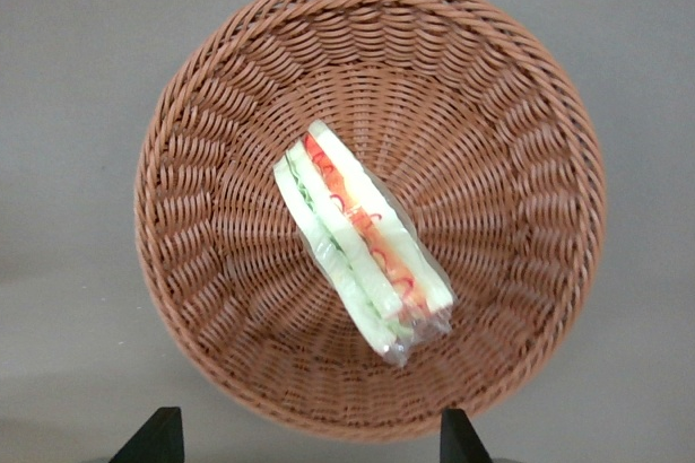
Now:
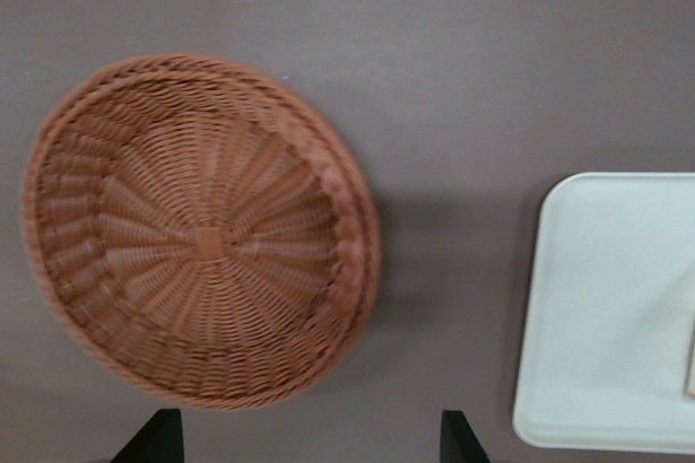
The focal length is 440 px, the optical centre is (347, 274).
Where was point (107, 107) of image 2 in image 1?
[237, 67]
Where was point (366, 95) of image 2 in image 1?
[538, 16]
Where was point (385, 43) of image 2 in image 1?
out of view
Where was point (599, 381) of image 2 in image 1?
out of view
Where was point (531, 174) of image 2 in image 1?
out of view
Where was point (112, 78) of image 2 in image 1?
[250, 21]
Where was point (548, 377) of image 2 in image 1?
out of view
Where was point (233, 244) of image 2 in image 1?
hidden
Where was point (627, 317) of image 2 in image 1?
out of view
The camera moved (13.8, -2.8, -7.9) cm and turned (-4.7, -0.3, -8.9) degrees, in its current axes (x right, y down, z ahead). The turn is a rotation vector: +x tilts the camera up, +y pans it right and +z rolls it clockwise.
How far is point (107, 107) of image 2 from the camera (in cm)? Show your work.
Match in image 1: (237, 67)
Lens distortion: small
With the camera's turn undone = (237, 67) rotated by (4.7, 0.3, 8.9) degrees = (272, 6)
Disparity in x = 272 - 107 = 165 px
Pixels from centre = 272 - 347 = -75 px
Depth = (focal length * move right - pixels from centre * move ahead) / disparity = (440 * 13.8 - (-75) * (-7.9)) / 165 = (6072 - 592.5) / 165 = 5479.5 / 165 = 33.2 cm
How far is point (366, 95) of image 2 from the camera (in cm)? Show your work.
Match in image 1: (538, 16)
Lens distortion: small
With the camera's turn undone = (538, 16) rotated by (4.7, 0.3, 8.9) degrees = (593, 0)
Disparity in x = 593 - 366 = 227 px
Pixels from centre = 593 - 347 = 246 px
Depth = (focal length * move right - pixels from centre * move ahead) / disparity = (440 * 13.8 - 246 * (-7.9)) / 227 = (6072 - (-1943.4)) / 227 = 8015.4 / 227 = 35.3 cm
